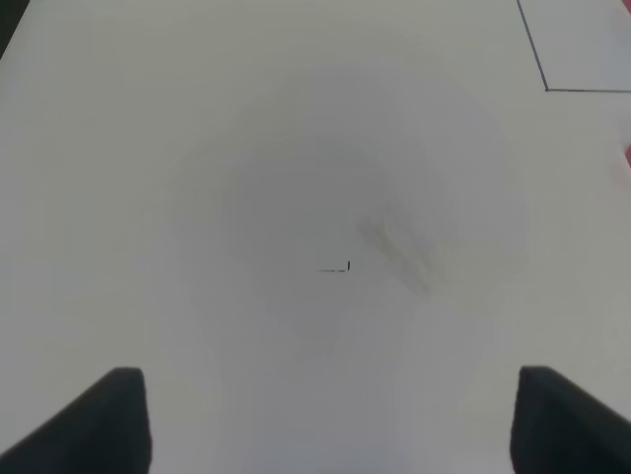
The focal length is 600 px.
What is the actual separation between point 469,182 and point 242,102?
18.7 centimetres

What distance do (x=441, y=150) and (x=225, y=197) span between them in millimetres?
163

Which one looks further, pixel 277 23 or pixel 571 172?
pixel 277 23

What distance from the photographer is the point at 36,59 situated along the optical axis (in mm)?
501

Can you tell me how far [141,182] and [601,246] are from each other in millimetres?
317

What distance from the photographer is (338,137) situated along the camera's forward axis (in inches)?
17.88

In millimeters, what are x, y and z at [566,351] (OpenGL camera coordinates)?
(149, -69, -358)

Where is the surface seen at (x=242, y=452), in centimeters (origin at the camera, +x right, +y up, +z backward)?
(-3.9, -11.7, -32.4)

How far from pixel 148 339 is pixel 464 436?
0.623 ft

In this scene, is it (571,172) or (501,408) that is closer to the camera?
(501,408)

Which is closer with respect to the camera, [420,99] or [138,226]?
[138,226]

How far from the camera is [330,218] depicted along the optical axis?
41.2 centimetres

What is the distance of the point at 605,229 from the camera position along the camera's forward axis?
407 mm

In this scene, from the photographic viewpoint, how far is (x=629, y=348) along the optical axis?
1.177 feet

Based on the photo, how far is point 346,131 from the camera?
0.458m

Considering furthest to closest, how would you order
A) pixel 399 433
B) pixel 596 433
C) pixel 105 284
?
pixel 105 284 > pixel 399 433 > pixel 596 433

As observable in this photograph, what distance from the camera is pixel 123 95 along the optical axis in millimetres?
478

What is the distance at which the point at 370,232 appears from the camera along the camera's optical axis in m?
0.405

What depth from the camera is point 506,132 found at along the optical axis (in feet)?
1.501

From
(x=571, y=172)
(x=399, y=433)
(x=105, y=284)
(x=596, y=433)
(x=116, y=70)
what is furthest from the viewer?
(x=116, y=70)

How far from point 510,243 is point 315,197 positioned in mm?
134

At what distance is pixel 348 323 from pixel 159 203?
0.158 meters

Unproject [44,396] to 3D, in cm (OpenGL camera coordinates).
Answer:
(-15.1, -9.1, -34.1)
